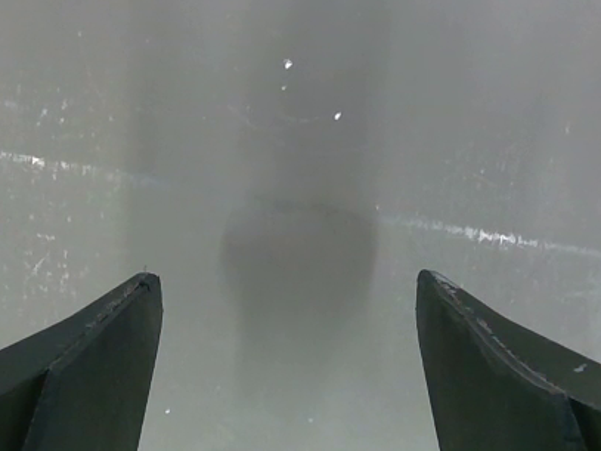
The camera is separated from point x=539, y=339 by 4 inches.
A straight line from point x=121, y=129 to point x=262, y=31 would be 2 inches long.
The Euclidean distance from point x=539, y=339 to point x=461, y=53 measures 4 inches.
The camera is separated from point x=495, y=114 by 7 inches.
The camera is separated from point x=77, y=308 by 7 inches.
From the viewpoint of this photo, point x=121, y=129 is 7 inches away.
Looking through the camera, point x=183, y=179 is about 7 inches away.
